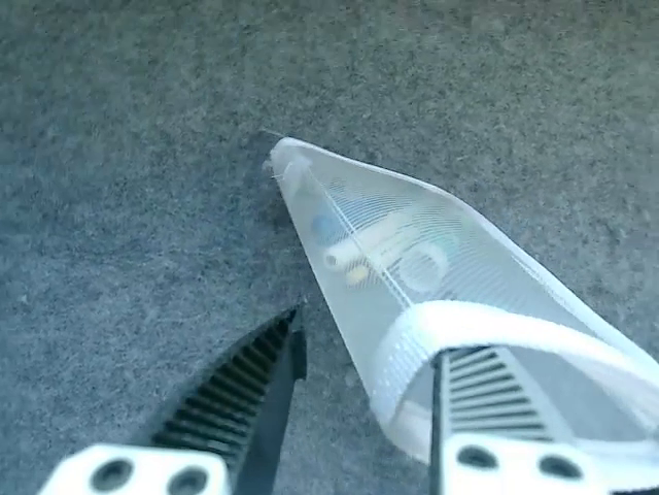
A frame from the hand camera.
Relative to the camera, the point at (411,28) sits at a depth of 34.8 cm.
The range from the camera to the point at (286,112) is 33.3 cm.
Measured point to point, the point at (27,205) and the point at (286,112) are 18.8 cm apart.
The point at (27,205) is at a depth of 31.7 cm.
In this image, the depth of the point at (133,402) is roughly 29.1 cm.
